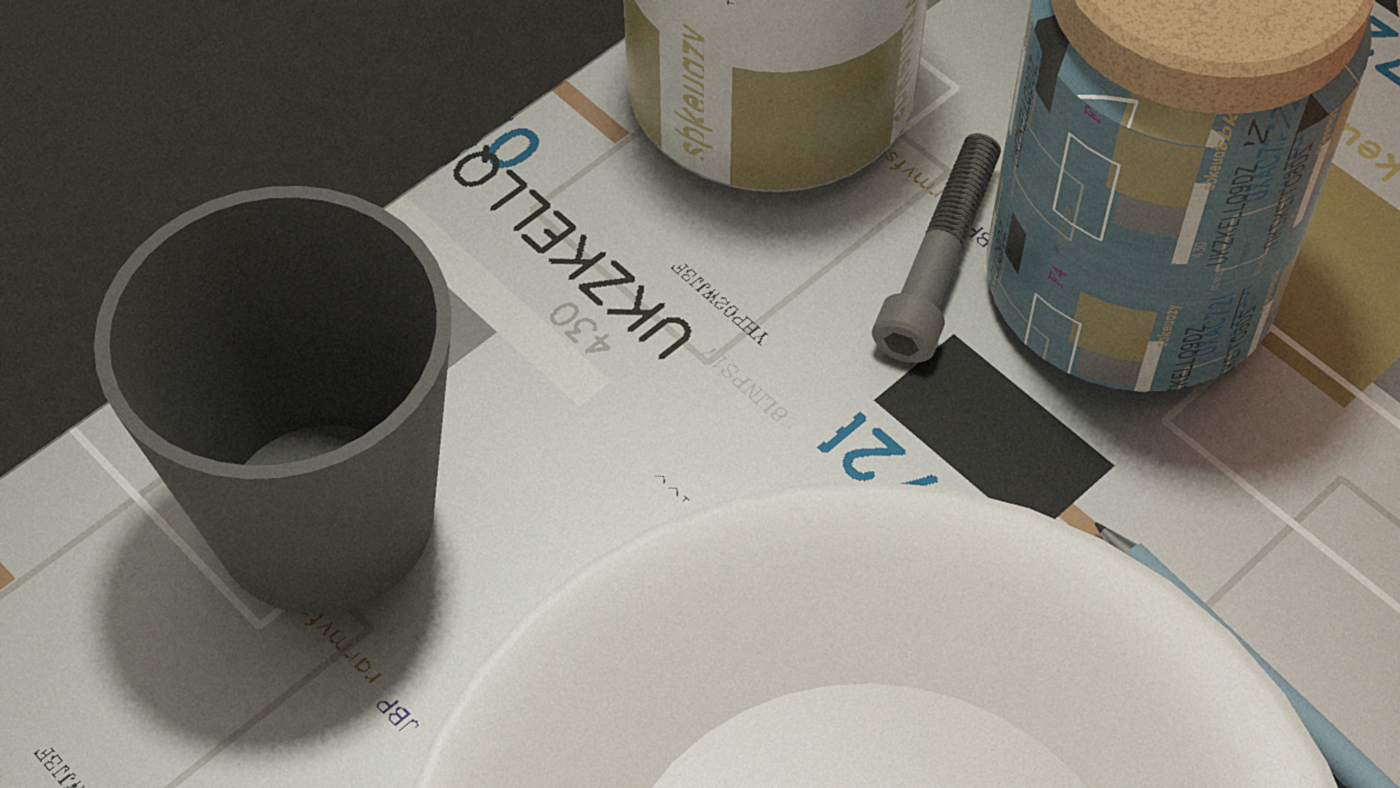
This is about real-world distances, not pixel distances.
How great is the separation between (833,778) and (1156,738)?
0.224 feet

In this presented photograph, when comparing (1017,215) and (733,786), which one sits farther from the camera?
(1017,215)

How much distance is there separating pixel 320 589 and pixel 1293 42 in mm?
232

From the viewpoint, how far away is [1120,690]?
1.622ft

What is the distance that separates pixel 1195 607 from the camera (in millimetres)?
497

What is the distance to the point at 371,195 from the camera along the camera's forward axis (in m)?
1.099

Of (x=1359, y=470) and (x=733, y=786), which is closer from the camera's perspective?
(x=733, y=786)

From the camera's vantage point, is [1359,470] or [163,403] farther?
[1359,470]

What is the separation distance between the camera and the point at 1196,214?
1.592 ft

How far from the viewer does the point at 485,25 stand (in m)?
1.078

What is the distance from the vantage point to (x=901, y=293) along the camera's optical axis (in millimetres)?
546

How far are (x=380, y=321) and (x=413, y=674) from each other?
0.077m

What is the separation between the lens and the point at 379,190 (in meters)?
1.101

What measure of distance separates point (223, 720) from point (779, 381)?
150 mm

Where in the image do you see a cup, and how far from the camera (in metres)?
(287, 379), 0.525 metres

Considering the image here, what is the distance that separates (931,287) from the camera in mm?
550

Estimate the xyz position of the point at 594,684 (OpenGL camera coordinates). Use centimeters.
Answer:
(-2.2, -6.1, -49.3)

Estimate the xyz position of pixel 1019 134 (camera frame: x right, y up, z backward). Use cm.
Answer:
(7.0, 5.7, -50.9)
